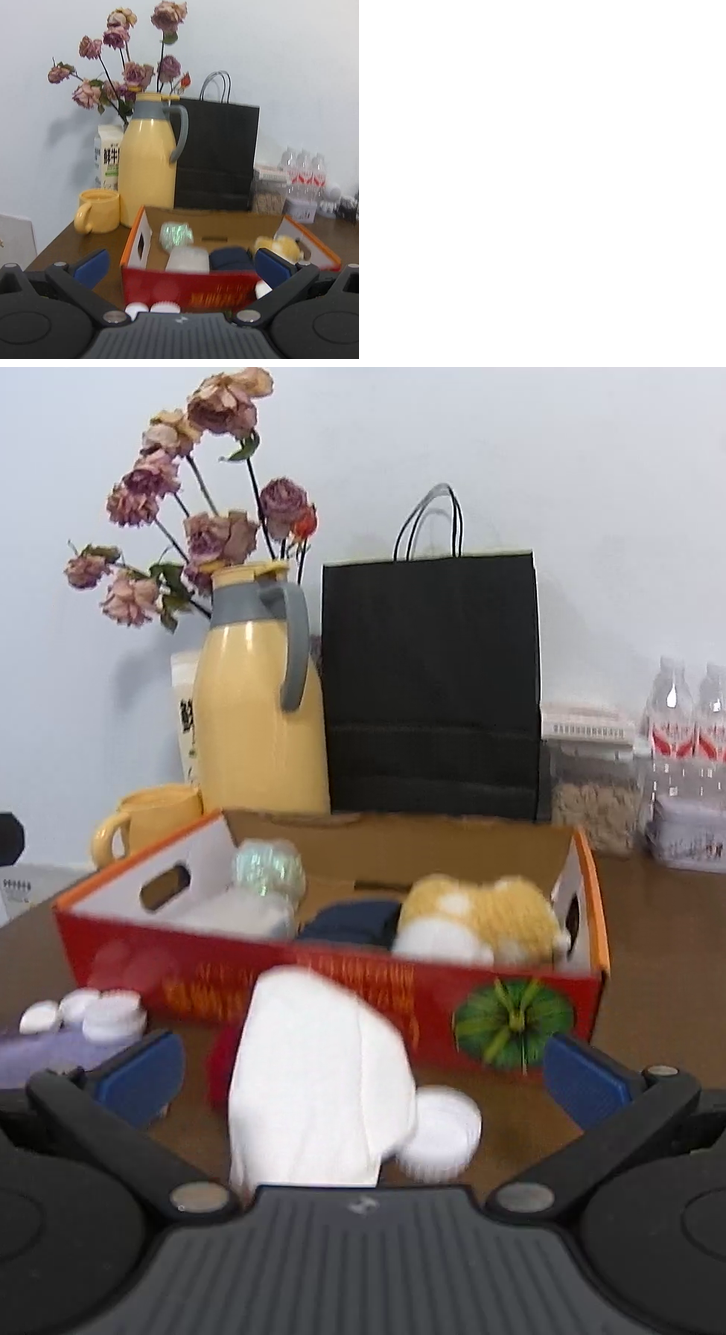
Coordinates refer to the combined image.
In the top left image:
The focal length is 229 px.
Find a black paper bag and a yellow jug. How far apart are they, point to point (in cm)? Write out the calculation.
Black paper bag: at (215, 155), depth ≈ 63.7 cm
Yellow jug: at (149, 161), depth ≈ 49.0 cm
Offset in the image plane ≈ 16.8 cm
Depth offset = 63.7 - 49.0 = 14.7 cm
Total distance = √(offset in the image plane² + depth offset²) = √(16.8² + 14.7²) = 22.3 cm
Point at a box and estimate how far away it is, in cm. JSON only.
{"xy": [190, 292], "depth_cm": 27.2}
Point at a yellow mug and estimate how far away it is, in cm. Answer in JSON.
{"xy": [98, 214], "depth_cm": 47.4}
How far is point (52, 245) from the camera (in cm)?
40.5
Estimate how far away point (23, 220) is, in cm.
80.5
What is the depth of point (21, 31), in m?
0.588
